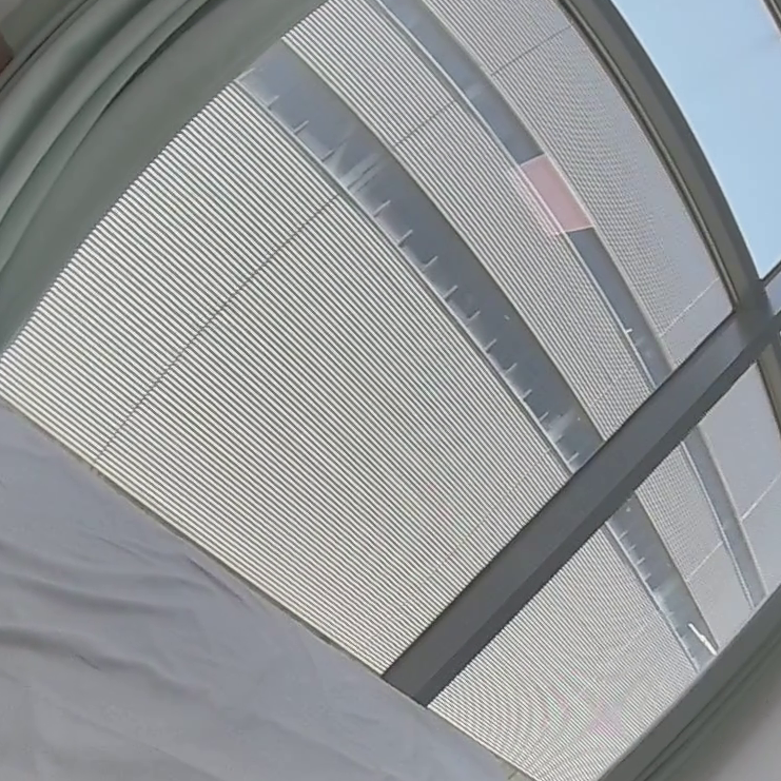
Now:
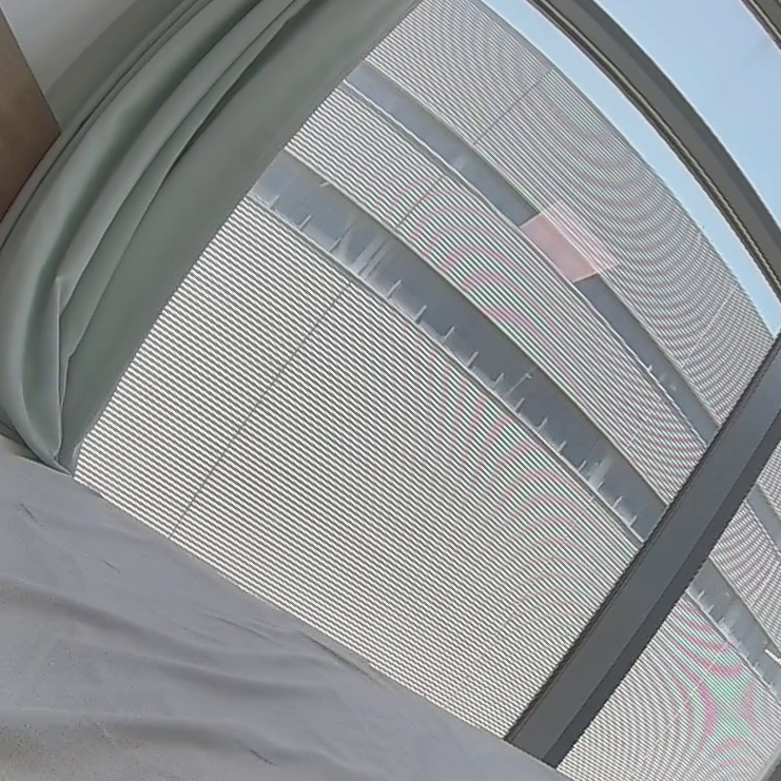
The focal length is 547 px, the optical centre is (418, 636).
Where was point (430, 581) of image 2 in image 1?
[323, 515]
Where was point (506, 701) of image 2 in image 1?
[389, 636]
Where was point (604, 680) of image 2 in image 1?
[482, 629]
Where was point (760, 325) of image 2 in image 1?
[700, 312]
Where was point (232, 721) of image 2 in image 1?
[73, 630]
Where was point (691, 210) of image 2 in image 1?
[648, 188]
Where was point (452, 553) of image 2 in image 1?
[347, 492]
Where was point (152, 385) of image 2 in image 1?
[72, 305]
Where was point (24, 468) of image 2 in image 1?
out of view
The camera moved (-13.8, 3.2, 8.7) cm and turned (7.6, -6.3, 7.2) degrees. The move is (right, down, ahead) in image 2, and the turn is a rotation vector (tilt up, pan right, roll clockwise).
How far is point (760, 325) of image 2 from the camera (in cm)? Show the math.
In image 1: (700, 312)
Lens distortion: too large to triangulate
Depth by eye ≈ 136.5 cm
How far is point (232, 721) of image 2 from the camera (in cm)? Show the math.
In image 1: (73, 630)
Lens distortion: too large to triangulate
Depth by eye ≈ 46.9 cm
